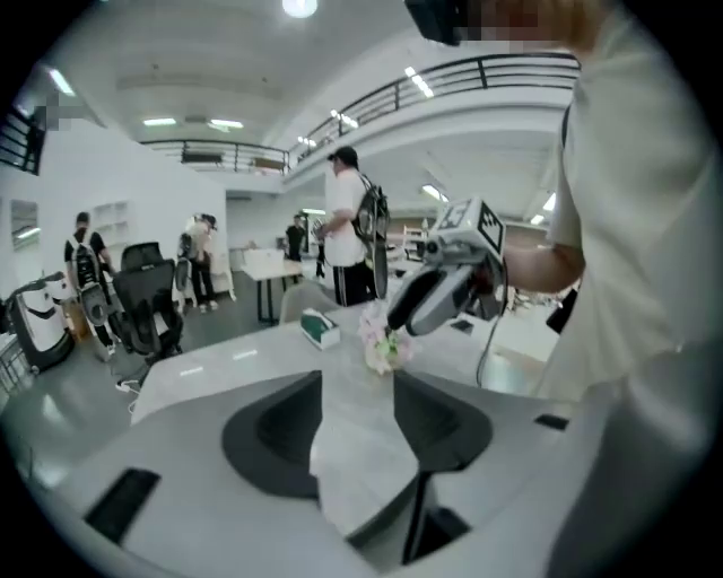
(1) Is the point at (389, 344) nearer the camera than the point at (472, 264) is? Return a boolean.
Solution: false
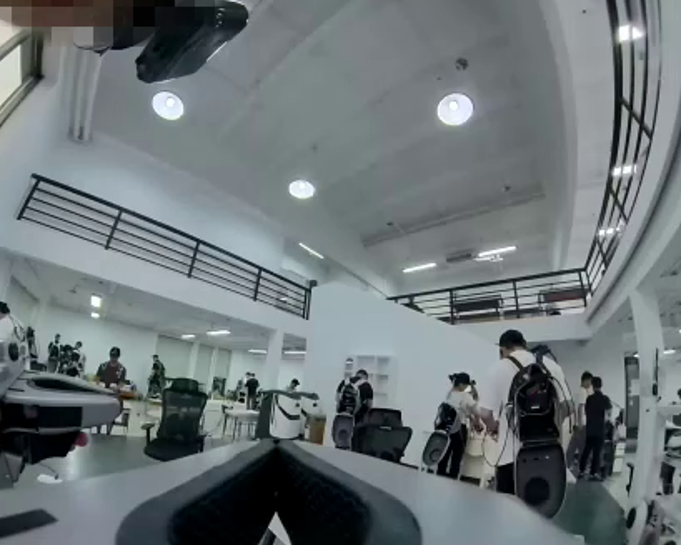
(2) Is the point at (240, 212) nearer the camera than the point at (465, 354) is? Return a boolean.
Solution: false
